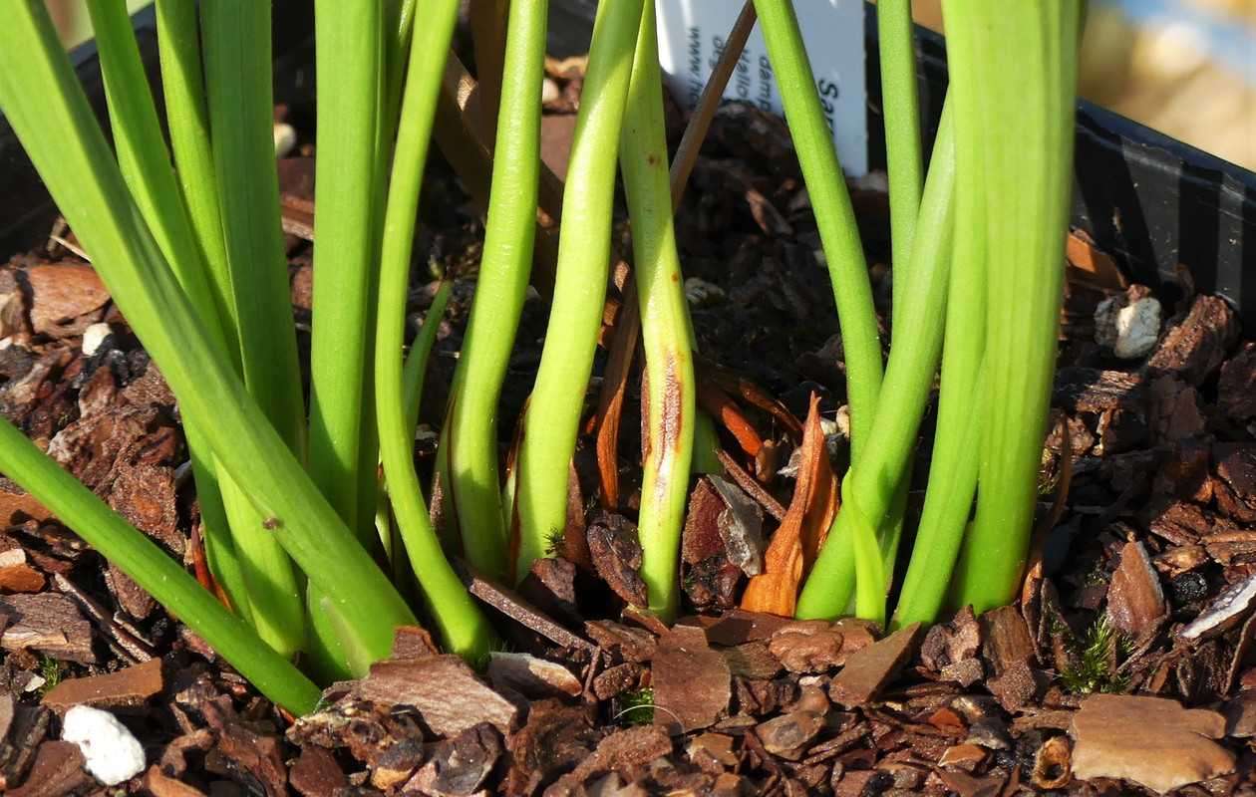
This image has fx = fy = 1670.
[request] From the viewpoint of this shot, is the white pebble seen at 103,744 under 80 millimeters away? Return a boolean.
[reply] False
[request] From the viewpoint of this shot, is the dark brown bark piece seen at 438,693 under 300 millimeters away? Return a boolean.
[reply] True
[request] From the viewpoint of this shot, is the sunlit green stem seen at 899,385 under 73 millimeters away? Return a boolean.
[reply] False
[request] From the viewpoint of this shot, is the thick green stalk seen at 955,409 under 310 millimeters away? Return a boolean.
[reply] True
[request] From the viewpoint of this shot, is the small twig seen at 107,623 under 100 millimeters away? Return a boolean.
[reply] False
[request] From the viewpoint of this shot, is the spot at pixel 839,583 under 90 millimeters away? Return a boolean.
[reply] False
